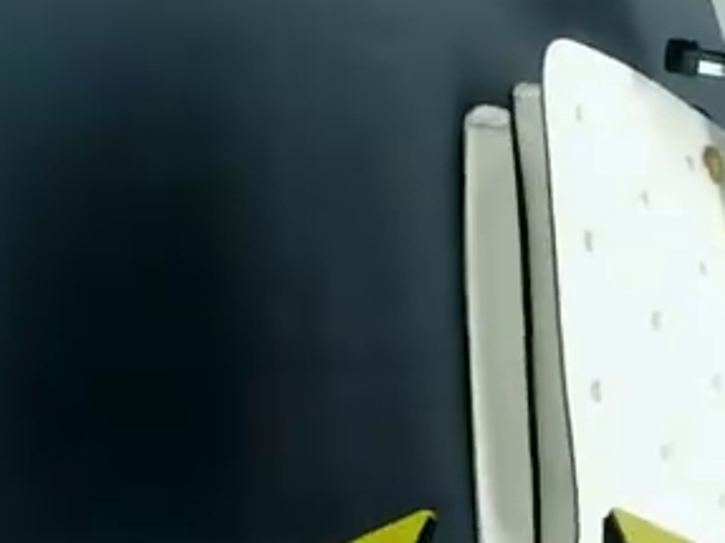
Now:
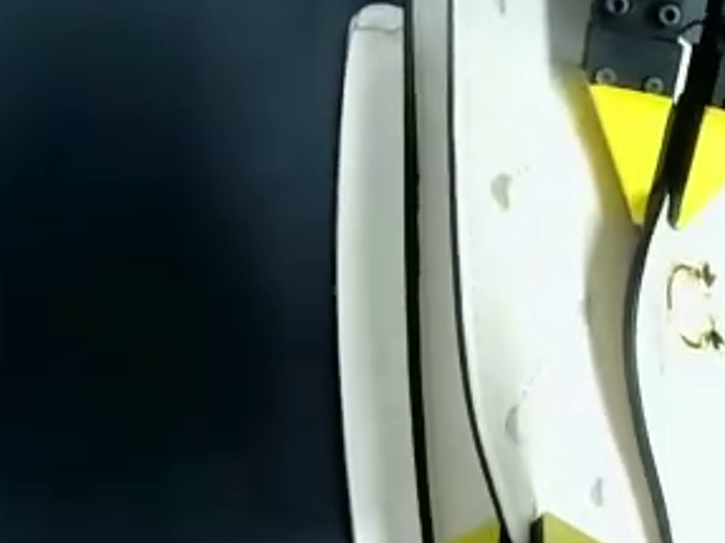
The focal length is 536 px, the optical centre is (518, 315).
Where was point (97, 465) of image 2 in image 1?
[192, 439]
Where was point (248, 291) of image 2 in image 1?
[320, 316]
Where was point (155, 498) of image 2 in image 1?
[237, 468]
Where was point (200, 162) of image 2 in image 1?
[284, 218]
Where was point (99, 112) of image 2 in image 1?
[205, 174]
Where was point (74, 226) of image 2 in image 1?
[186, 257]
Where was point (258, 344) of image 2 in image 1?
[326, 356]
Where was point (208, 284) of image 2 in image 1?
[289, 308]
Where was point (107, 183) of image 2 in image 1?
[212, 228]
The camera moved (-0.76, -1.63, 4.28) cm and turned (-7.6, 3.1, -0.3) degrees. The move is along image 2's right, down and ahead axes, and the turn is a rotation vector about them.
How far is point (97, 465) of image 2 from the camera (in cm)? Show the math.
Same point in image 1: (192, 439)
Lens distortion: too large to triangulate
Depth ~ 9.2 cm
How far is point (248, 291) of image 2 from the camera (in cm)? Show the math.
Same point in image 1: (320, 316)
Lens distortion: too large to triangulate
Depth ~ 12.1 cm
